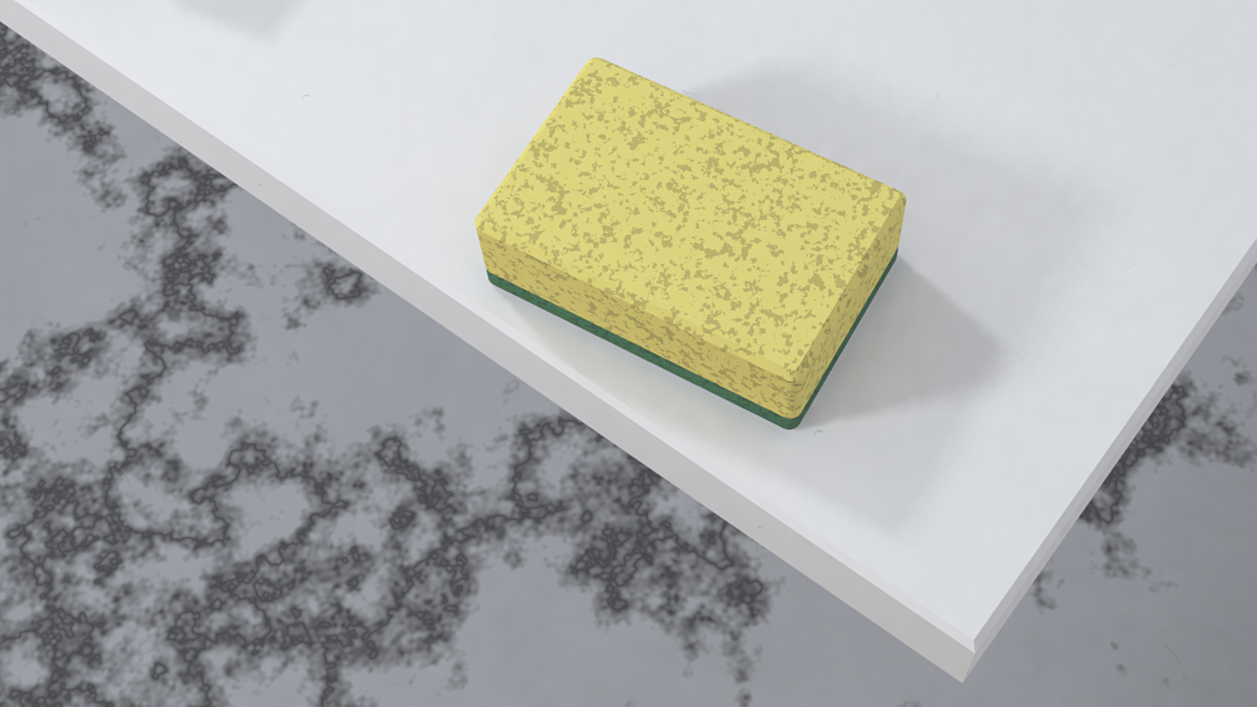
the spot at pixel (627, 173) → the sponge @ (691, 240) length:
2.7cm
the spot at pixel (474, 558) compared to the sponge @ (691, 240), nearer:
the sponge @ (691, 240)
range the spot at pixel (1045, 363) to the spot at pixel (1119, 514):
83.6cm
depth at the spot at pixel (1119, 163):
48.8cm
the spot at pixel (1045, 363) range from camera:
46.1cm
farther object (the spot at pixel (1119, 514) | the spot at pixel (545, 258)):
the spot at pixel (1119, 514)
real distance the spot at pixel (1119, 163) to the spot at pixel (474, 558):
83.9cm
